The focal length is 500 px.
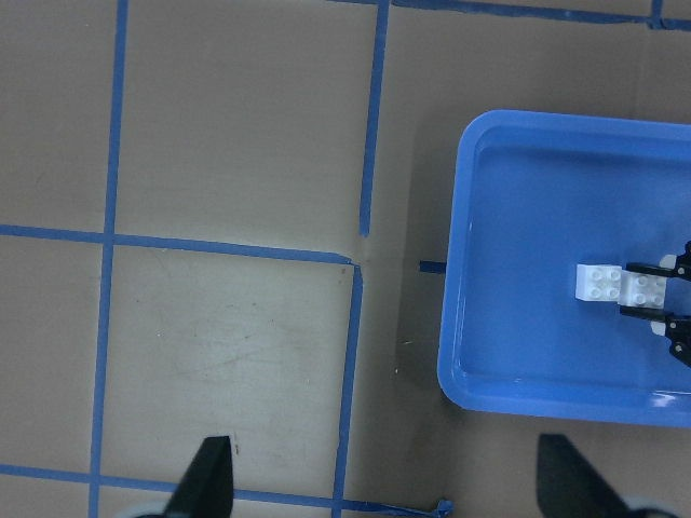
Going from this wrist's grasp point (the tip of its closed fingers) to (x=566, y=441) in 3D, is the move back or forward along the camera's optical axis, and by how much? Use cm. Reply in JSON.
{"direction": "back", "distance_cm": 2.1}

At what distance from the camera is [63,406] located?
490 millimetres

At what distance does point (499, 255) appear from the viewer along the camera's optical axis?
18.41 inches

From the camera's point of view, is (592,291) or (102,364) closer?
(592,291)

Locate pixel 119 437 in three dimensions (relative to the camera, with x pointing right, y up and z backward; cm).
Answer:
(-22.7, -17.7, -49.1)

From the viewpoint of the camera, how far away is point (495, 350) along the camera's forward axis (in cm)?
47.3

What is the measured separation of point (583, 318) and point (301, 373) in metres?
0.27

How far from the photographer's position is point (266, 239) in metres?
0.47

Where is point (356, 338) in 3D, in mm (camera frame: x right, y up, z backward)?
(6, -77, -478)

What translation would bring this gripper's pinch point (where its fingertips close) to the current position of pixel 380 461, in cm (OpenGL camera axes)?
(1.8, -13.9, -32.4)

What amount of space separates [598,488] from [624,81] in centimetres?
44.9

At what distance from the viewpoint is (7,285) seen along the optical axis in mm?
484

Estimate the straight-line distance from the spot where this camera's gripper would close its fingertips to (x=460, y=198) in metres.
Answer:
0.31

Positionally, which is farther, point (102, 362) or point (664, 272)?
point (102, 362)

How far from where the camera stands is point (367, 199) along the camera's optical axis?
0.47 m

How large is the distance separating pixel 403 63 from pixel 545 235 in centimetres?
20.8

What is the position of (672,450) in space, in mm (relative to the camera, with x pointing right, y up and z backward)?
(308, -185, -476)

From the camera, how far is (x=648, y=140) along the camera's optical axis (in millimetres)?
439

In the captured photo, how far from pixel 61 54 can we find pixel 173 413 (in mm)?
359

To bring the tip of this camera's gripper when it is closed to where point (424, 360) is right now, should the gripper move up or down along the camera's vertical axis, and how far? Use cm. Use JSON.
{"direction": "down", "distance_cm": 4.0}

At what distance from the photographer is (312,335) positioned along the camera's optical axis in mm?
479

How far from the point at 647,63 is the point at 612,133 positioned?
0.288ft

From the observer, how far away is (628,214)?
1.517 ft

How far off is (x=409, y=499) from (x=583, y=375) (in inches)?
8.09
